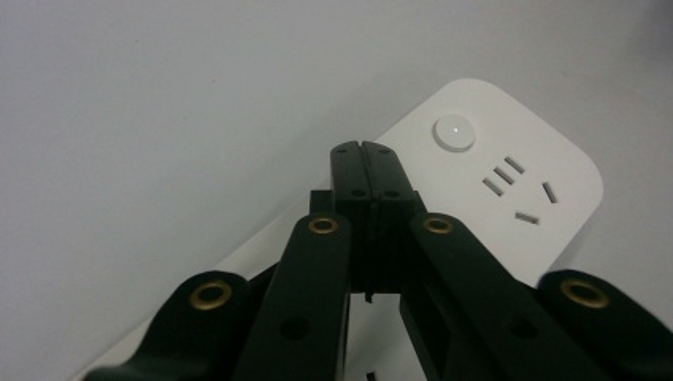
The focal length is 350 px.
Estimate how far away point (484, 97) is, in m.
0.132
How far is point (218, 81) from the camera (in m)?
0.168
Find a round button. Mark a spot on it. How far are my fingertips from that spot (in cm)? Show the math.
Where the fingertips would meet: at (351, 175), depth ~ 10.8 cm
Round button: at (451, 130), depth ~ 12.2 cm
Forward = object depth - fingertip depth = 12.2 - 10.8 = 1.4 cm
Right of the fingertips ~ 3.6 cm
Down from the fingertips ~ -1.7 cm
Distance = sqrt(forward**2 + right**2 + down**2) = sqrt(1.4**2 + 3.6**2 + (-1.7)**2) = 4.2 cm
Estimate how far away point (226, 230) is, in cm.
13.6
